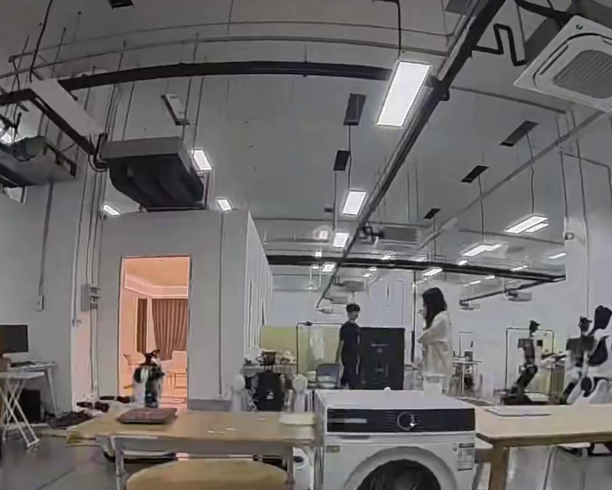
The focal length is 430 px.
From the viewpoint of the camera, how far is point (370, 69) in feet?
13.386

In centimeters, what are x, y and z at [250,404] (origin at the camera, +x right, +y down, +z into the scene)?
(-38.3, 106.1, 278.9)

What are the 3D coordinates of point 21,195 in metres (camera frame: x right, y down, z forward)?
(-4.198, -1.014, 5.733)

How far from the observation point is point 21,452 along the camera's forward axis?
3284mm

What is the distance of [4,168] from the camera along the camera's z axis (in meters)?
4.948

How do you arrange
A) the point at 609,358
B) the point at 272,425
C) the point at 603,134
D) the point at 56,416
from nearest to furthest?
1. the point at 272,425
2. the point at 609,358
3. the point at 56,416
4. the point at 603,134

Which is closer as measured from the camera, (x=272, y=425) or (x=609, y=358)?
(x=272, y=425)

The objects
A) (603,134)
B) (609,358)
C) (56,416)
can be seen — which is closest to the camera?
(609,358)

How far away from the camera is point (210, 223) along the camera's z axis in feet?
21.760

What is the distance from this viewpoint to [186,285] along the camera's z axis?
6661 millimetres

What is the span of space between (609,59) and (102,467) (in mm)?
5223

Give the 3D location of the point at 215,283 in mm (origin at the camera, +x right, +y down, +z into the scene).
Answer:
(-1356, 548, 6438)

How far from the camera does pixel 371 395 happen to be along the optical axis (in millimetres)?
1696

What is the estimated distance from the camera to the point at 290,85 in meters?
6.989

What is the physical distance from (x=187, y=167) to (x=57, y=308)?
8.599 feet

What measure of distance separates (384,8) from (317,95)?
238.5cm

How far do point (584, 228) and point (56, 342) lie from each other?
8055mm

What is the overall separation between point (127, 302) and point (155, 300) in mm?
457

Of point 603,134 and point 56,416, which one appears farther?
point 603,134

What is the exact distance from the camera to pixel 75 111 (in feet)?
13.289

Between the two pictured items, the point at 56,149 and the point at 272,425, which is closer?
the point at 272,425

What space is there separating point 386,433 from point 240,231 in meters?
5.502

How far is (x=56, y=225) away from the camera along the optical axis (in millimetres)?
5741
